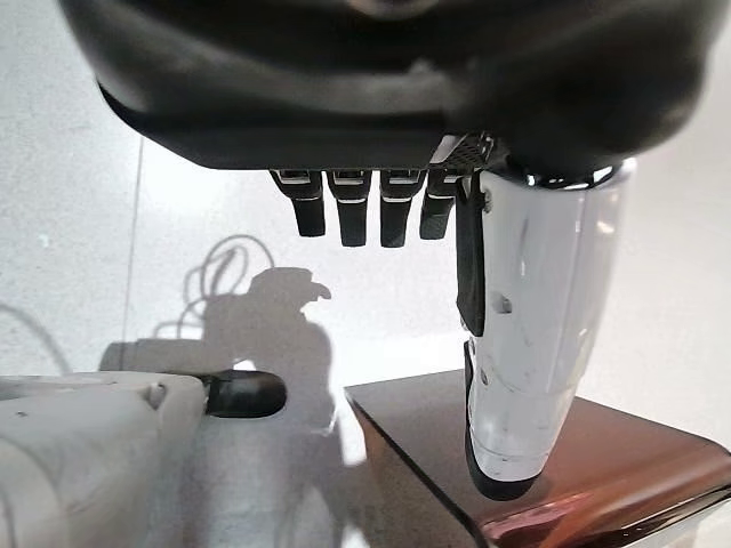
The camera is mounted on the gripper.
Pixel (370, 467) has a depth from the camera of 0.56 metres.
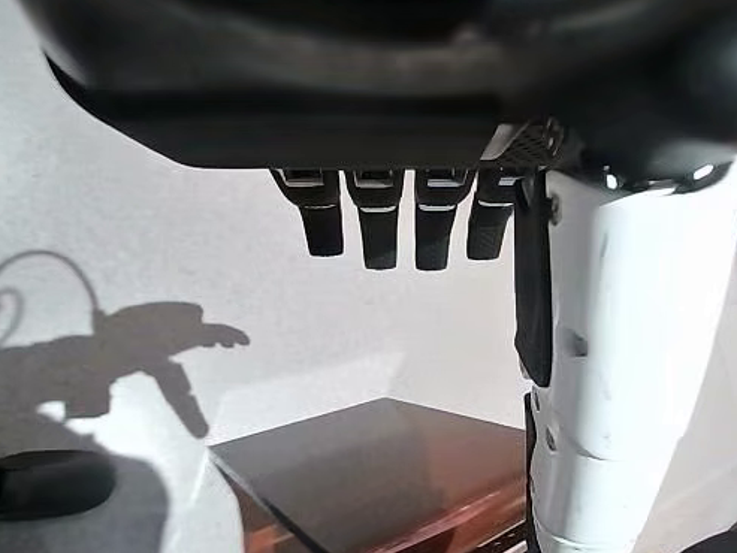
Pixel (78, 381) has a depth from the camera of 0.55 metres.
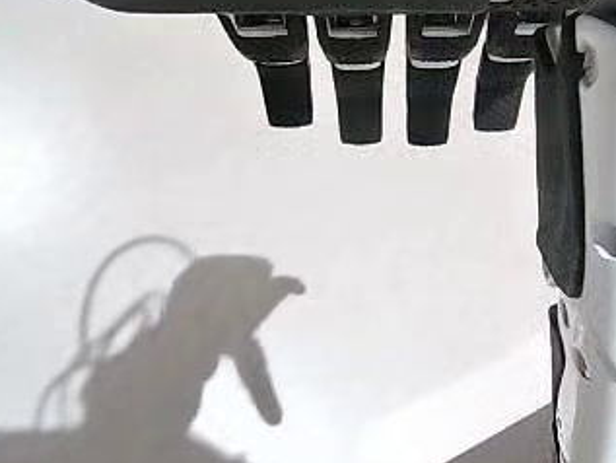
Pixel (234, 246) has a depth from the camera of 0.64 metres.
